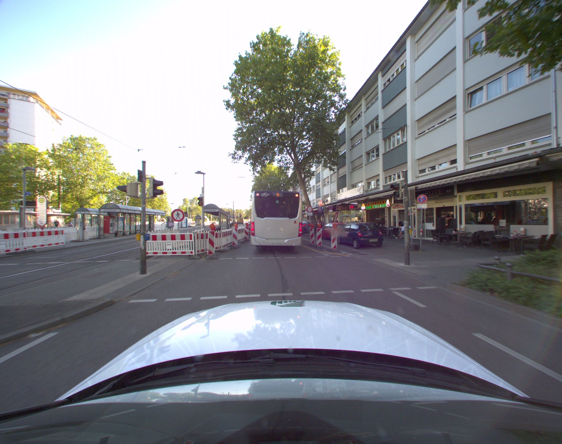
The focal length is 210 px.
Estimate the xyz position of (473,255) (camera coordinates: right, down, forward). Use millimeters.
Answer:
(7961, 1447, 8888)

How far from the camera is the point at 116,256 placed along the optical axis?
970cm

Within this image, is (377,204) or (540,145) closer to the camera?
(540,145)

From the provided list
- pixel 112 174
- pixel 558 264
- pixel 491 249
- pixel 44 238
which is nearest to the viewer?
pixel 558 264

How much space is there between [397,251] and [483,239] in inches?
158

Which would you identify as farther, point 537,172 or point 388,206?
point 388,206

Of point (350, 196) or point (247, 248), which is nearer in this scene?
point (247, 248)

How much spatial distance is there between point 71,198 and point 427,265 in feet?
186

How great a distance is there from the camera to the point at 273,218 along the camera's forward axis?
32.5ft

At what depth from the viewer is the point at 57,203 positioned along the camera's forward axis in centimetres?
4685

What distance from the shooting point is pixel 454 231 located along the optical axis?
11.6 meters

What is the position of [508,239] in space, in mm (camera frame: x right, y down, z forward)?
(10605, 889, 9965)

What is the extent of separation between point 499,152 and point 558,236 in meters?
4.76

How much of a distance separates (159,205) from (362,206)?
242 feet

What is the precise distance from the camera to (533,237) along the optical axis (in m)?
9.18

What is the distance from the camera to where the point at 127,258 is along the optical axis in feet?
29.9

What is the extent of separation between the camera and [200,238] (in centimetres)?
928

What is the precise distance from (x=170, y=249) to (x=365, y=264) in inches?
368

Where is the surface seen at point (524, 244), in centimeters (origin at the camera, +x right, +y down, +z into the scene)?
(982, 98, 862)

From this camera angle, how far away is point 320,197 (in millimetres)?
37969

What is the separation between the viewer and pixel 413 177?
50.0ft

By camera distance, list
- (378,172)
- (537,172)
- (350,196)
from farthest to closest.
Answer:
(350,196)
(378,172)
(537,172)

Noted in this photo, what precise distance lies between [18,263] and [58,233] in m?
4.73
